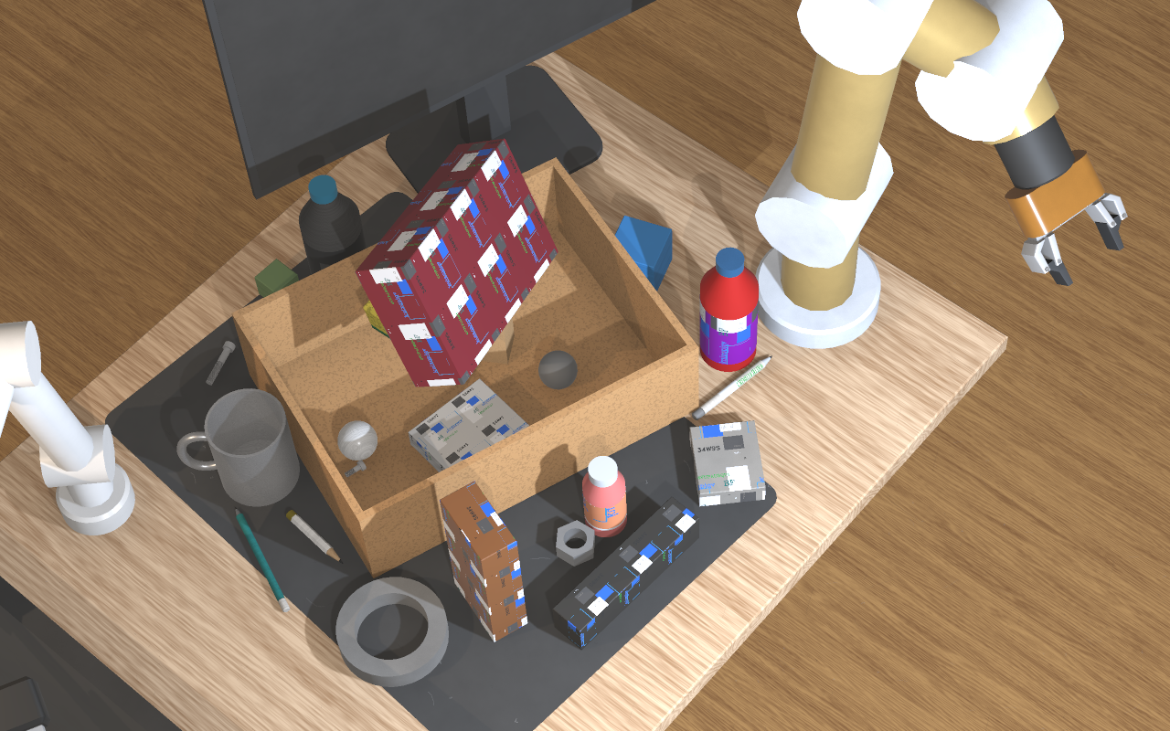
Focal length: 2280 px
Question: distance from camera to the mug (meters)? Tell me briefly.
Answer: Depth: 2.47m.

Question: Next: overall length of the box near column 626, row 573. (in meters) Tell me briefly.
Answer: close to 0.19m

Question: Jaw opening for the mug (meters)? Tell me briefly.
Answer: 0.12m, roughly.

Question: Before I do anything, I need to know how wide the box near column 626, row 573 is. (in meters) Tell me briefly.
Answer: 0.05m

